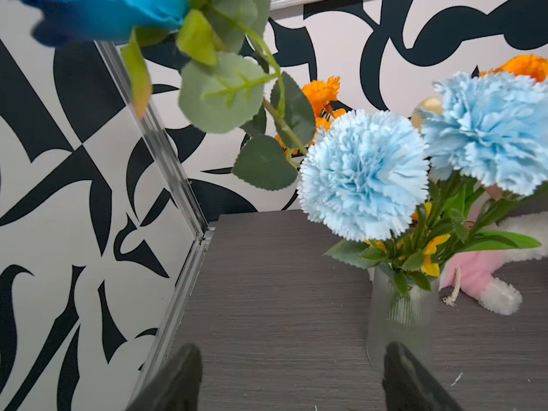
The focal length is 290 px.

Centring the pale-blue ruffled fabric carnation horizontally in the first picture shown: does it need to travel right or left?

left

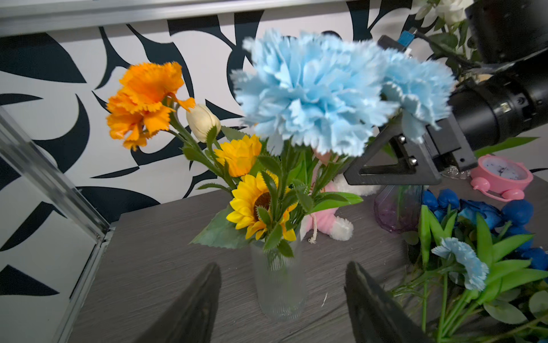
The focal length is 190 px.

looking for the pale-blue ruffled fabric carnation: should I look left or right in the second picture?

right

